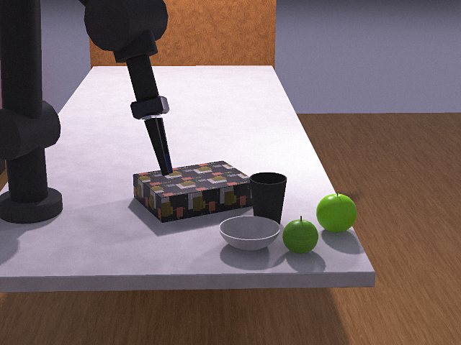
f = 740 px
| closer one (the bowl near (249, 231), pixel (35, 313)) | the bowl near (249, 231) |
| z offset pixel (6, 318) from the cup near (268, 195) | 1.46 m |
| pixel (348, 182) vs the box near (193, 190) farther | pixel (348, 182) |
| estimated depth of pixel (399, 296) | 3.07 m |
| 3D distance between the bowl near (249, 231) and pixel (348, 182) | 3.07 m |
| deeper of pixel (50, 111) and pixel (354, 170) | pixel (354, 170) |
